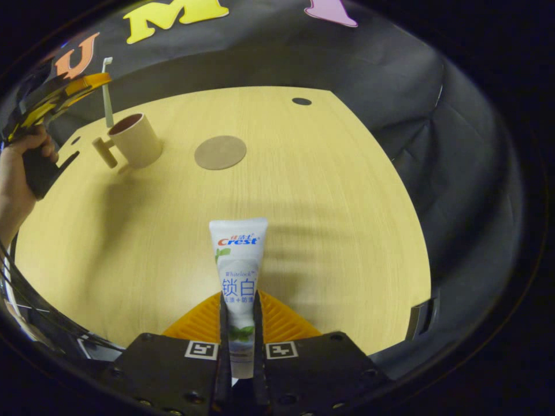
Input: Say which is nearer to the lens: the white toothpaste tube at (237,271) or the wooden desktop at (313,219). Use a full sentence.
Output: Looking at the white toothpaste tube at (237,271) and the wooden desktop at (313,219), what sits nearer the lens is the white toothpaste tube.
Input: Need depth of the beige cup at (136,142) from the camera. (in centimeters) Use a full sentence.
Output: The distance from the camera to the beige cup at (136,142) is 22.2 centimeters.
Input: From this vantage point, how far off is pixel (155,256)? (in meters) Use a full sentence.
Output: From where the picture was taken, pixel (155,256) is about 0.200 meters away.
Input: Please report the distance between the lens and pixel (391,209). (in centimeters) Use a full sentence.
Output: The range from the camera to pixel (391,209) is 27.2 centimeters.
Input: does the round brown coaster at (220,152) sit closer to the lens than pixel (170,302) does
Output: no
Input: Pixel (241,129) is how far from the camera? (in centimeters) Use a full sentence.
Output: From the viewpoint of this photo, pixel (241,129) is 34.1 centimeters away.
